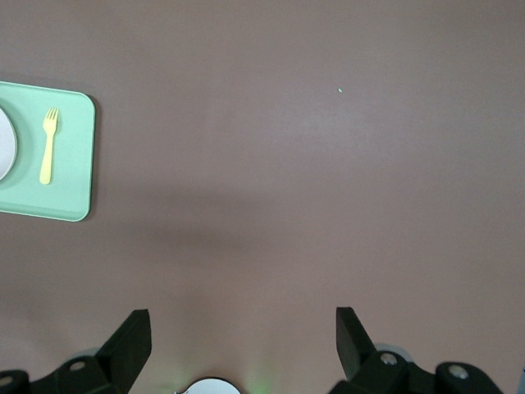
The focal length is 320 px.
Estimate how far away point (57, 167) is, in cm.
65.5
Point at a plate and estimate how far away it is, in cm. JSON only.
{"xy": [8, 137], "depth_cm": 64.7}
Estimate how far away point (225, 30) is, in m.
0.608
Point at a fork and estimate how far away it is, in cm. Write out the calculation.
Position in the image: (52, 116)
Edge pixels: (43, 183), (51, 108)
Size in the image = √((51 - 43)² + (183 - 108)²) = 75 px
True size ≈ 15.6 cm
Distance from the camera = focal length · true size / size in the image = 320 · 15.6 / 75 = 66.6 cm
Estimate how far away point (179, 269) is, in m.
0.685
